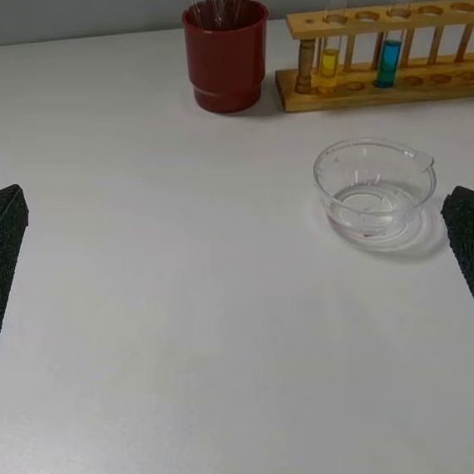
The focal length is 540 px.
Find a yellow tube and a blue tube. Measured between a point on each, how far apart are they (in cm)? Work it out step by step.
Yellow tube: pixel (328, 63), depth ≈ 51.3 cm
Blue tube: pixel (387, 63), depth ≈ 50.8 cm
Gap across the image ≈ 5.4 cm
Depth gap = 51.3 - 50.8 = 0.5 cm
Straight-line distance = √(gap across the image² + depth gap²) = √(5.4² + 0.5²) = 5.4 cm
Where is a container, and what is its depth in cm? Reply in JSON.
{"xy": [373, 188], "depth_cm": 43.6}
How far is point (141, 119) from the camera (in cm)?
53.6
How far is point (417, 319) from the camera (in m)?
0.349
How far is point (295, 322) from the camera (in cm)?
35.6
